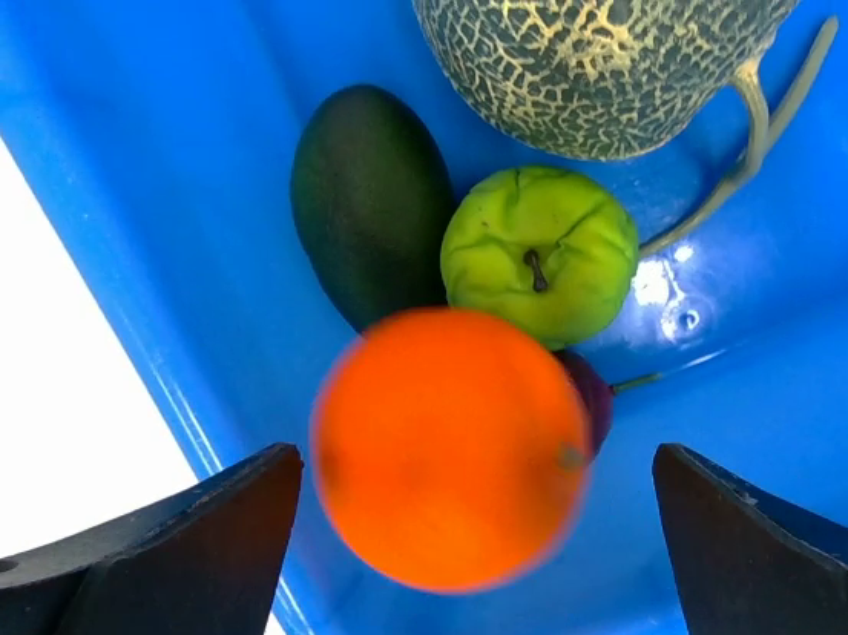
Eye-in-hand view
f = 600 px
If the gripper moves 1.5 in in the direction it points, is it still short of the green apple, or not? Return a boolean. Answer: true
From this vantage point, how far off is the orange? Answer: roughly 5.7 in
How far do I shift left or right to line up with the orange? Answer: left: 0.2 in
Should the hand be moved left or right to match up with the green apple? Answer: right
